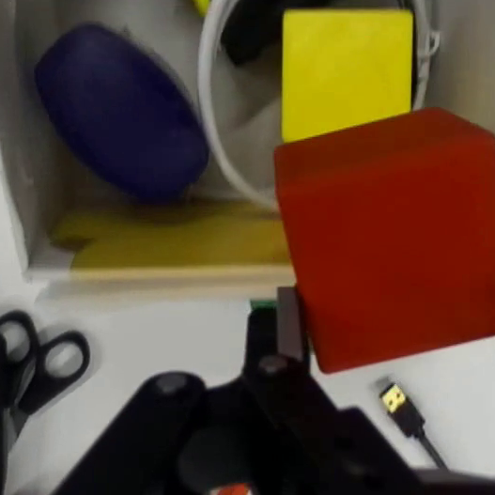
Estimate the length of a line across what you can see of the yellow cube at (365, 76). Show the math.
Actual size ~ 5.2 cm
Edges: (282, 76), (411, 76)
Size in the image = 411 - 282 = 129 px
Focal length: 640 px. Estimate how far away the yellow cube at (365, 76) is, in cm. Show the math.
Distance from the camera = focal length * actual size / size in the image = 640 * 5.2 / 129 = 25.8 cm
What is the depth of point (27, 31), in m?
0.235
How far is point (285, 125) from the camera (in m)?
0.256
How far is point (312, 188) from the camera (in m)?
0.148
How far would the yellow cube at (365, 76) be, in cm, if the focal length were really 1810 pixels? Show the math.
Distance from the camera = focal length * actual size / size in the image = 1810 * 5.2 / 129 = 73.0 cm
